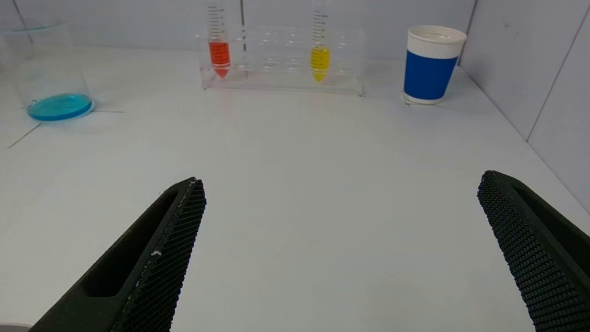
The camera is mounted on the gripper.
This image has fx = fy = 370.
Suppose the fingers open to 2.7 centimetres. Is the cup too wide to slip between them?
Yes
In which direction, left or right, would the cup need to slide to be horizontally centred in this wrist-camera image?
left
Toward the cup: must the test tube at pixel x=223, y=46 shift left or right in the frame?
right
